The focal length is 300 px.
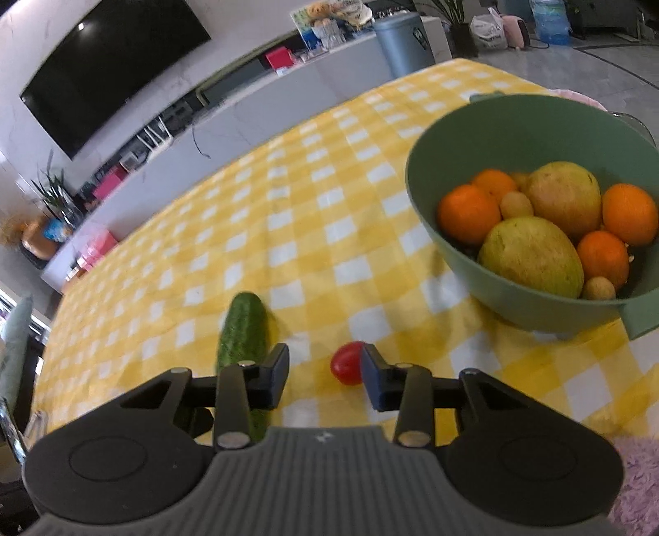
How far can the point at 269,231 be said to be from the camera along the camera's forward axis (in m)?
0.34

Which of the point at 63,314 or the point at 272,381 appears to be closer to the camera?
the point at 272,381

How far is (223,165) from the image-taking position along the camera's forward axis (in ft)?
5.37

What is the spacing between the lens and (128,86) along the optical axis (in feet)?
4.22

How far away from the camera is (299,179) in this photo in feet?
1.27

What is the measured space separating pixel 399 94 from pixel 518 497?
1.728 ft

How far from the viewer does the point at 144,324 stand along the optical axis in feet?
1.16

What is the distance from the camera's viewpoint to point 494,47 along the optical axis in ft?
4.31

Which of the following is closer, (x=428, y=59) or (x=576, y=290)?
(x=576, y=290)

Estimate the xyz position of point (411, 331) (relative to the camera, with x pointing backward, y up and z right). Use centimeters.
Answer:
(-20.4, -3.8, 5.9)

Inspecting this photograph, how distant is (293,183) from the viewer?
1.271 ft

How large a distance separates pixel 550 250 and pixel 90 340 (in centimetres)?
61.0

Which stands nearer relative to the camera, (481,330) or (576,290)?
(576,290)

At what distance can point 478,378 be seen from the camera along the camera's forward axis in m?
0.08

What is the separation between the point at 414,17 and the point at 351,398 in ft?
5.25

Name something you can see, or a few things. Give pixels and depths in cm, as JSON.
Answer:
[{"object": "green bowl", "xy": [437, 136], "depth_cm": 20.1}, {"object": "cherry tomato", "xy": [347, 363], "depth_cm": 18.9}]

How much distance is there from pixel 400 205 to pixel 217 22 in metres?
1.79

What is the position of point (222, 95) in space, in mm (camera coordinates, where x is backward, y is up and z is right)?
(-1607, 1118, -635)
